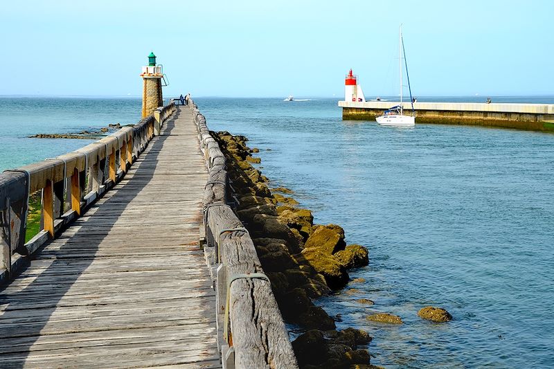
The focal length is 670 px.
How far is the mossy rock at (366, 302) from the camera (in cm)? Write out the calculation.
Opposite edges: (355, 300), (374, 303)
Actual size ≈ 32.0 cm
Size in pixels = √((374 − 355)² + (303 − 300)²) = 19 px
Distance = focal length × actual size / size in pixels = 670 × 32.0 / 19 = 1128.4 cm
